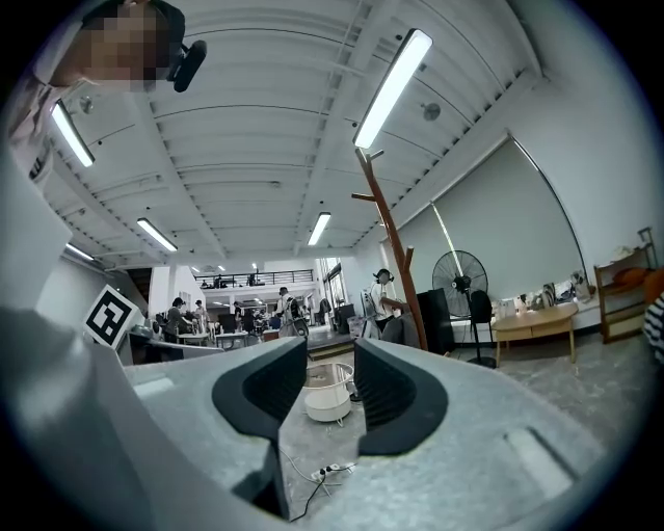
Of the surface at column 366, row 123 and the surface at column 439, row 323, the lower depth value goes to the surface at column 366, row 123.
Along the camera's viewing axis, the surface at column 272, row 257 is 414 cm out.
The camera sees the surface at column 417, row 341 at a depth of 37 cm.
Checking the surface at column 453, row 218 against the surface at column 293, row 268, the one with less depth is the surface at column 453, row 218.
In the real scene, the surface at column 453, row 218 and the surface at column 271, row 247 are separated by 409 cm, point to point.
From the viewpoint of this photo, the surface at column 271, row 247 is 402 cm away.
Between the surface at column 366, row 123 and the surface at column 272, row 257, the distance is 375 cm.
